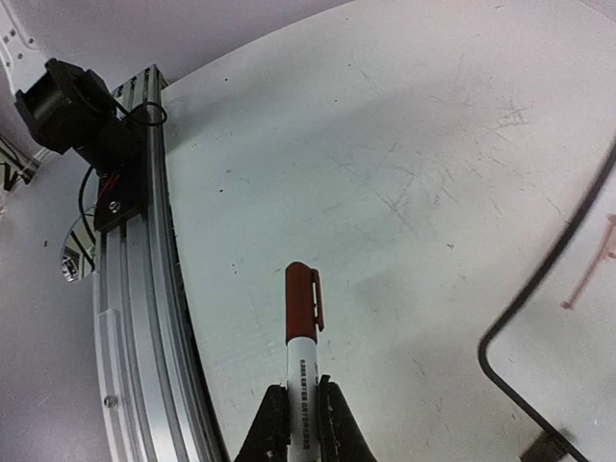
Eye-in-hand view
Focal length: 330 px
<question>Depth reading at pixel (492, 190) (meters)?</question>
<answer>0.229 m</answer>
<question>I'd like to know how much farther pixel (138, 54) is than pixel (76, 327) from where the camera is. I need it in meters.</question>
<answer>0.149 m</answer>
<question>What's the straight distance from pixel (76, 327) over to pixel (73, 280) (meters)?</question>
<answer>0.060 m</answer>
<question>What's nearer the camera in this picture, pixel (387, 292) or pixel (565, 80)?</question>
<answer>Pixel (387, 292)</answer>
